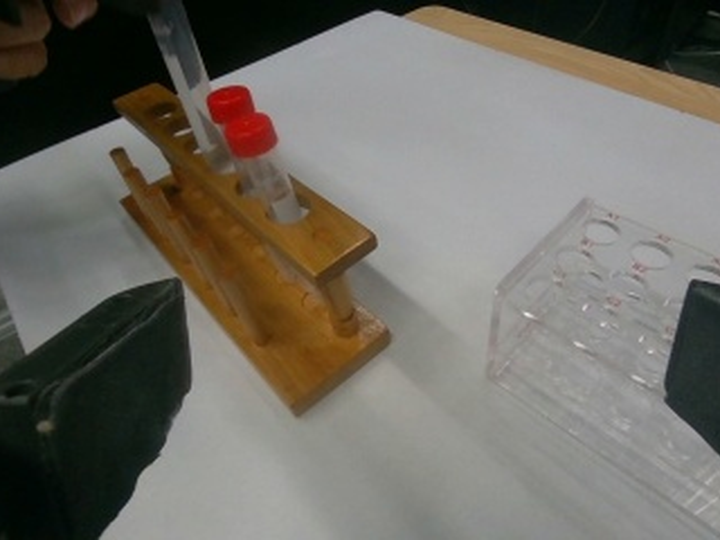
Find the depth of the spot at x=498, y=367. I need it in inches.
roughly 9.9 inches
Which object, the spot at x=331, y=311 or the spot at x=358, y=61, has more distance to the camera?
the spot at x=358, y=61
Camera distance of the spot at x=705, y=239? I need it in inches.
roughly 11.9 inches
The spot at x=671, y=307 — depth? I need it in inches.
roughly 7.6 inches
Which has the larger depth value, the spot at x=581, y=275 or the spot at x=70, y=169?
the spot at x=70, y=169
